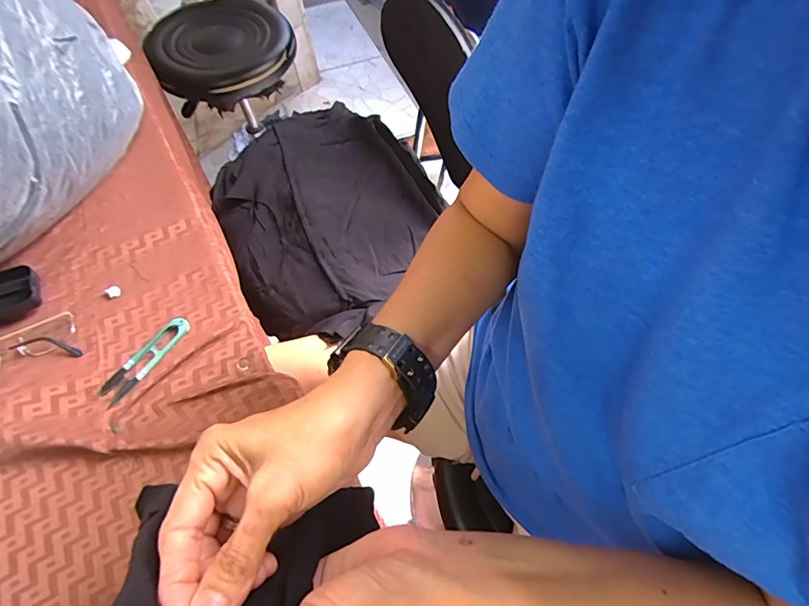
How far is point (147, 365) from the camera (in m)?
0.428
